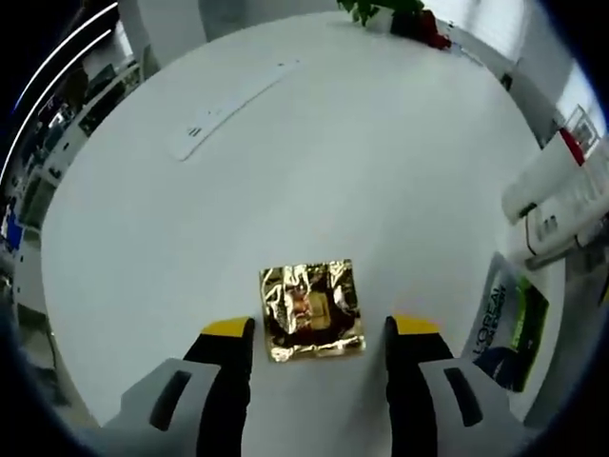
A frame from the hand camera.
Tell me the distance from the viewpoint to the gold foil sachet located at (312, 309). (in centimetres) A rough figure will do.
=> 12 cm
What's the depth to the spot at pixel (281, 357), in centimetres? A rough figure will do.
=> 11 cm
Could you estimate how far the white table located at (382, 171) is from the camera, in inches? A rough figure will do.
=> 7 in
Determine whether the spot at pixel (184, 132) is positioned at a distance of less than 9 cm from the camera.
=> no
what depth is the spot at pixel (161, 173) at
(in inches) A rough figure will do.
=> 7 in
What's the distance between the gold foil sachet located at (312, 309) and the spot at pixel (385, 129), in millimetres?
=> 191 mm
